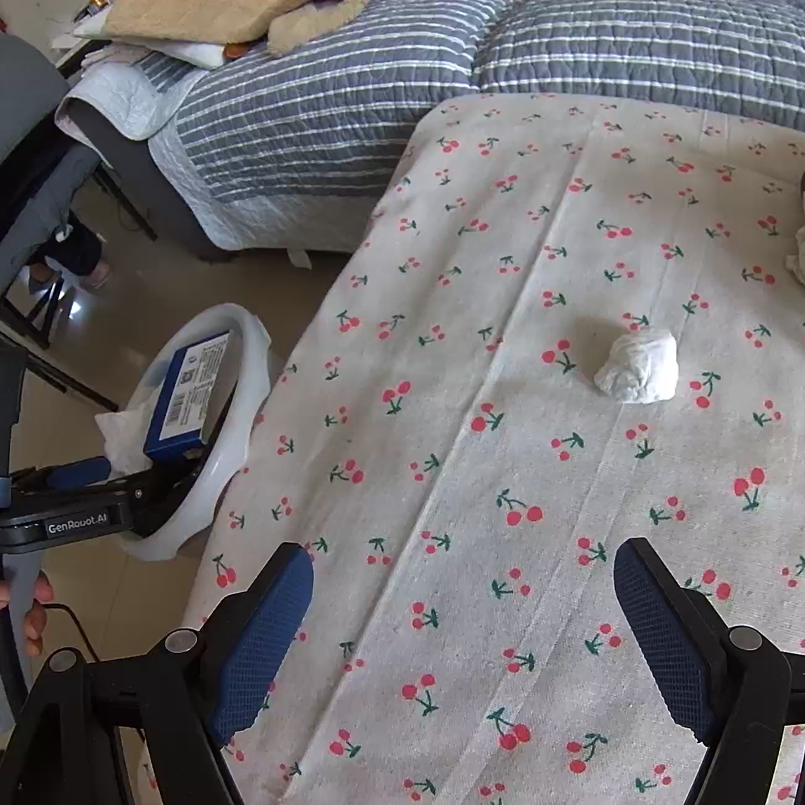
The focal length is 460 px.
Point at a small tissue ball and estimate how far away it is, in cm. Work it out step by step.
Position in the image: (639, 366)
Endpoints: (635, 330), (635, 404)
Size in pixels = 404 - 330 = 74 px
Actual size ~ 2.8 cm
Distance from the camera = focal length * actual size / size in pixels = 460 * 2.8 / 74 = 17.4 cm
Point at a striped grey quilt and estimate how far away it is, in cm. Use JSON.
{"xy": [651, 49], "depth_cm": 23.9}
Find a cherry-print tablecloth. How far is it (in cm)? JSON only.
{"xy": [527, 495], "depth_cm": 17.2}
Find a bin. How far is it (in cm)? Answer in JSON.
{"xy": [242, 396], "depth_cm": 22.5}
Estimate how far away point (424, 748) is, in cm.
13.9
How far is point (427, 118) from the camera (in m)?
0.301
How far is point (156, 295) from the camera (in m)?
0.881
